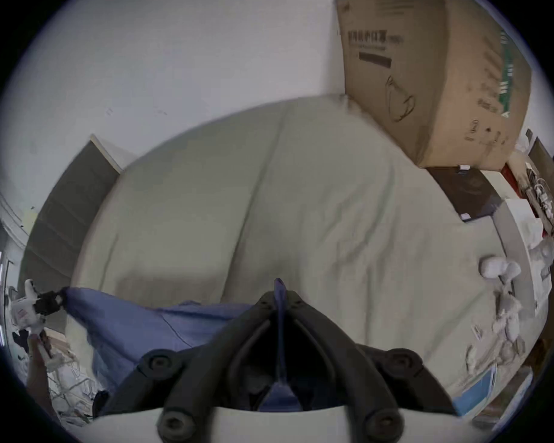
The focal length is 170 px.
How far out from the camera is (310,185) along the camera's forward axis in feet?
1.225

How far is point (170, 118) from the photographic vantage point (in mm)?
537

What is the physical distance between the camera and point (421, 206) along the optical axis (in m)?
0.302

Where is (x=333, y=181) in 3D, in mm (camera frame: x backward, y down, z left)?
(-369, -90, -127)

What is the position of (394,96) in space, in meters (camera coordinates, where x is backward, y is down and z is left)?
(-0.329, -0.364, -0.339)

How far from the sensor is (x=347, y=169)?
0.379m

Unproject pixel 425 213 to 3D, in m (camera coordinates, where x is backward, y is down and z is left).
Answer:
(-0.294, -0.020, -0.339)

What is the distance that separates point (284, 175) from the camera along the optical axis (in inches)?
15.75

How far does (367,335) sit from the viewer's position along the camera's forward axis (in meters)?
0.200

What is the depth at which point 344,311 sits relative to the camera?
235 millimetres

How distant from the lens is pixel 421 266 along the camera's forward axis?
23.9cm

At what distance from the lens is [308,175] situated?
38.9 cm
